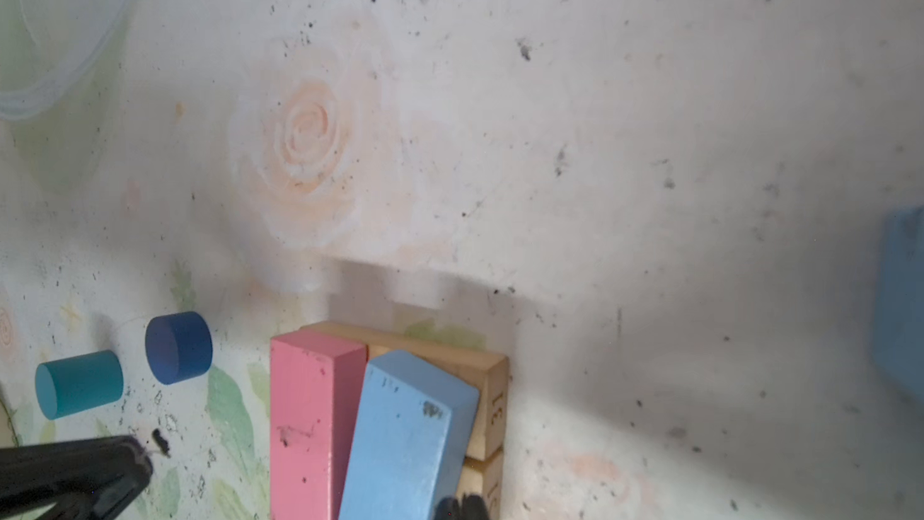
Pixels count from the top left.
What's the minimum gripper opening that fits around the dark blue short wood cylinder at (175, 336)? Reply in plain English.
Answer:
3.1 cm, roughly.
Tell me the distance from the camera to the teal short wood cylinder at (79, 384). Reply in plain English.
Answer:
Around 23.4 cm.
What is the depth value of the dark blue short wood cylinder at (175, 336)? Reply in plain English.
Answer:
Close to 19.0 cm.
Camera-to-pink slab at (318, 365) range? Reply in plain English.
Answer:
It's about 12.4 cm away.
